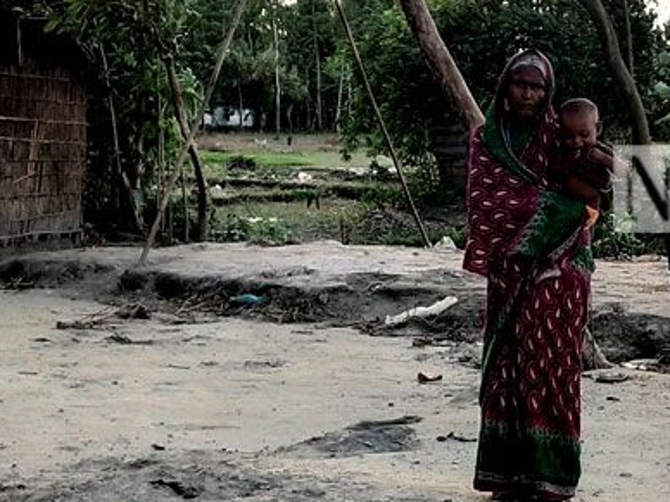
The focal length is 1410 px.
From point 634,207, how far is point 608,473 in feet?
46.0

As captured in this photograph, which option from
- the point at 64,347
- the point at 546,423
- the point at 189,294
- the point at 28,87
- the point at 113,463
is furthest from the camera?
the point at 28,87

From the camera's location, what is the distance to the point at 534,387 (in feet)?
18.4

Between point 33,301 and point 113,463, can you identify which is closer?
point 113,463

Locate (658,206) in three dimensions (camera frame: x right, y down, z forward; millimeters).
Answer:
(1923, -266, 8238)

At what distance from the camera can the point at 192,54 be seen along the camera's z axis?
17.8 m

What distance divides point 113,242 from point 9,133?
2.04 metres

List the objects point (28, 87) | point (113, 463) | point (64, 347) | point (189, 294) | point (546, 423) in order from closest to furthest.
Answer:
point (546, 423) → point (113, 463) → point (64, 347) → point (189, 294) → point (28, 87)

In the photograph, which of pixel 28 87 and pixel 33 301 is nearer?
pixel 33 301

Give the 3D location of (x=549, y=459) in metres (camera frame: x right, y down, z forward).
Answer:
(0.86, 0.84, 5.62)

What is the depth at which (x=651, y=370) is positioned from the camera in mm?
9635

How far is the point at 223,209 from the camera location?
70.7 ft

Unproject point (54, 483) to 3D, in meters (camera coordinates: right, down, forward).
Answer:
(-1.18, 0.99, 6.23)

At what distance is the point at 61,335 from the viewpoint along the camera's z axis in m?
11.3

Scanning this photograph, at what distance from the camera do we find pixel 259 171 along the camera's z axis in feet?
95.5

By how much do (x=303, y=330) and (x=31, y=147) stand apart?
246 inches

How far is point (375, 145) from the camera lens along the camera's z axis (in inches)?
1104

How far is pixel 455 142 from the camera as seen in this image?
970 inches

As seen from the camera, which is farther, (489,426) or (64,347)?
(64,347)

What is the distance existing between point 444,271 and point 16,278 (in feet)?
15.2

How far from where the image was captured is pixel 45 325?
11889 mm

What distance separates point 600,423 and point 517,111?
2.71m

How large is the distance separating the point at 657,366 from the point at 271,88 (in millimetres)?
42096
